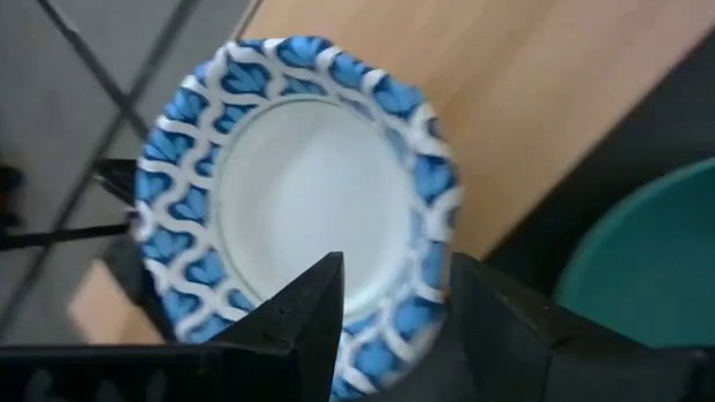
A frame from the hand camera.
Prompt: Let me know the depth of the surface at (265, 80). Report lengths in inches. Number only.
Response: 6.8

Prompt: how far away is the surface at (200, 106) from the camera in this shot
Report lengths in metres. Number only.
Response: 0.187

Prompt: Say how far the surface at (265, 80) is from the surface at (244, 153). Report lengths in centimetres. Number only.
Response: 4.3

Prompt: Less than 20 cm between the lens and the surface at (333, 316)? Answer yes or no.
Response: yes

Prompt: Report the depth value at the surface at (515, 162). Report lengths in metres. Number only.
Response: 0.169

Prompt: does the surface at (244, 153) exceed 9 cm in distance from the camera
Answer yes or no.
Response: yes

